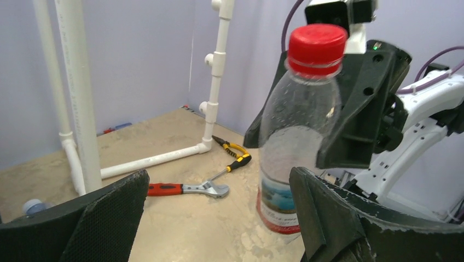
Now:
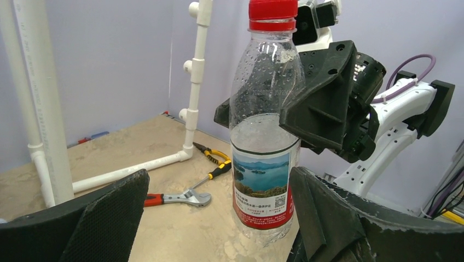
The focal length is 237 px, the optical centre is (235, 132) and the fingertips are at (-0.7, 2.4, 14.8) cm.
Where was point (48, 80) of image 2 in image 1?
[82, 69]
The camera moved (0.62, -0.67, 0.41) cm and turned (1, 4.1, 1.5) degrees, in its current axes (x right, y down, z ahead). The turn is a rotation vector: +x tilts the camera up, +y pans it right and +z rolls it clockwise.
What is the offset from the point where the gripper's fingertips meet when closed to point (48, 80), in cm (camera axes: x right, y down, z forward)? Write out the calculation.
Match in image 1: (82, 69)
Lens distortion: small
Corrected for the turn = (82, 69) rotated by (-1, -4.1, -1.5) degrees = (56, 75)
Disparity in x = 56 - 48 = 8 px, too small to triangulate
Depth: about 28.0 cm
Right of the camera: about -22.3 cm
Down from the camera: about -6.2 cm
Offset = (right, down, depth) - fingertips = (-22.3, -6.2, 28.0) - (-0.7, 2.4, 14.8) = (-21.6, -8.6, 13.2) cm
Between the fingers? no
